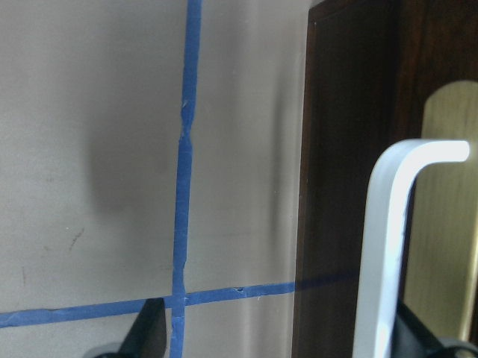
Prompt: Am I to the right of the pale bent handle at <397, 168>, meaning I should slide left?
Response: Nope

